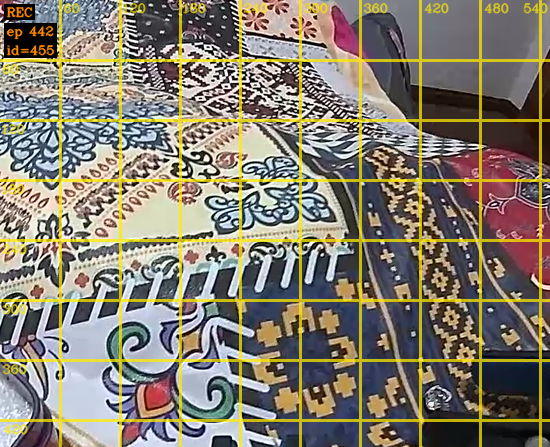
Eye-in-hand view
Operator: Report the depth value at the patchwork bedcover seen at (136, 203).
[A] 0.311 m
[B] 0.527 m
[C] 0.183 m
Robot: [C] 0.183 m
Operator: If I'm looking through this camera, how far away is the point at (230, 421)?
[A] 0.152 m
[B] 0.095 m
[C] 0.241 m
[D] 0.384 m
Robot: [A] 0.152 m
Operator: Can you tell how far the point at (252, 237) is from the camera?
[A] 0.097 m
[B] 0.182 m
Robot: [B] 0.182 m
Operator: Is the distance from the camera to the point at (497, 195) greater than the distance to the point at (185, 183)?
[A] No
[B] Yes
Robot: [B] Yes
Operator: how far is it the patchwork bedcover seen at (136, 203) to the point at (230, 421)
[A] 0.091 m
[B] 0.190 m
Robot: [A] 0.091 m
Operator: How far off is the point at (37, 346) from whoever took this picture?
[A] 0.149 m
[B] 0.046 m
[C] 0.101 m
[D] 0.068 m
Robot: [A] 0.149 m
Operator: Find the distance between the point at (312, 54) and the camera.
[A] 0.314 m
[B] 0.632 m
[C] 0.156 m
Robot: [B] 0.632 m
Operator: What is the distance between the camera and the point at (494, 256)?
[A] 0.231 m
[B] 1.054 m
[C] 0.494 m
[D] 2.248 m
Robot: [A] 0.231 m
